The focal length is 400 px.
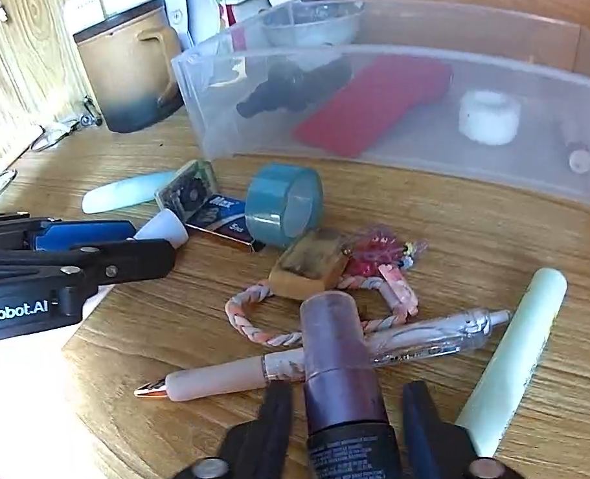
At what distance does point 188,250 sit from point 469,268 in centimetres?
14.0

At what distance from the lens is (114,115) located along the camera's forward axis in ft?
1.119

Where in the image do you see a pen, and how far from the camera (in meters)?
[247,374], 0.135 meters

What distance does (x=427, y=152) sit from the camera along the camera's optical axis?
0.209 m

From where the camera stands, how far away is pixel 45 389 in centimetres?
15.8

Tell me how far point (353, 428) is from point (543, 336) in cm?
7.9

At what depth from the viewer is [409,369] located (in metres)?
0.134

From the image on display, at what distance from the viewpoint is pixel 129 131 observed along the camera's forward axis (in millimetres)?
356

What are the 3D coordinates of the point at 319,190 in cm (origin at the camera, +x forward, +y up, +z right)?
(18.9, 2.3, 1.1)

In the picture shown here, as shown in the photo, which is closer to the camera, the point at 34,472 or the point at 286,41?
the point at 34,472

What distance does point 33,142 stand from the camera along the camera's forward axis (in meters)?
0.433

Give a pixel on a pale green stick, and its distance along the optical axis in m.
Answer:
[513, 356], 0.115 m

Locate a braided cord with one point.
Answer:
[254,318]

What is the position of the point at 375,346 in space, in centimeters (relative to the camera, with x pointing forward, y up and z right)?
(13.3, -3.7, 2.8)

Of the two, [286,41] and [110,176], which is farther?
[286,41]

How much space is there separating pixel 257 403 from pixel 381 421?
0.056 m

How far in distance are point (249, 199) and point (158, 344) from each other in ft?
0.246

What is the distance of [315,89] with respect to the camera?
20.8 centimetres

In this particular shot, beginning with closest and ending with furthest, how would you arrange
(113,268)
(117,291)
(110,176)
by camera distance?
(113,268), (117,291), (110,176)

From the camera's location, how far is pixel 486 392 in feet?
0.361

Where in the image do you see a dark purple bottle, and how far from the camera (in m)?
[351,448], 0.088 m
